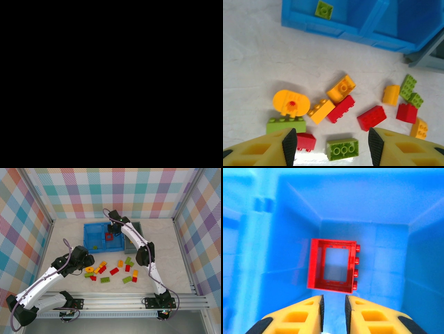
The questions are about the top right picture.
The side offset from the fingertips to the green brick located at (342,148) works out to 2.2 cm to the right.
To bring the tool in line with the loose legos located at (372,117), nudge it right.
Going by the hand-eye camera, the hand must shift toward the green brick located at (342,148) down.
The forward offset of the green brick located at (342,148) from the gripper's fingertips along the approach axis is 12.1 cm.
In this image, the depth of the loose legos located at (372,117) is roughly 29.8 cm.
